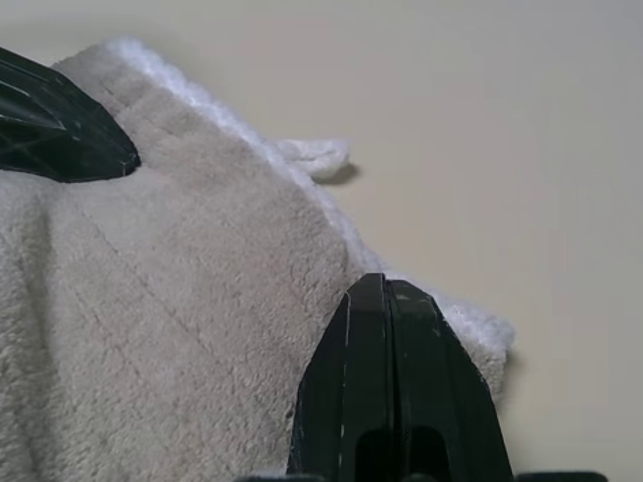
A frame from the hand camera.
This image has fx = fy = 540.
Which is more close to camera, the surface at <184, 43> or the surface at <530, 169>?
the surface at <530, 169>
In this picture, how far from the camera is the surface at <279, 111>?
7.9 inches
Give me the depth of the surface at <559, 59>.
8.9 inches
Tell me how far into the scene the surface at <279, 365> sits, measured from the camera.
4.4 inches
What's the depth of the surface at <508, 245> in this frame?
6.0 inches
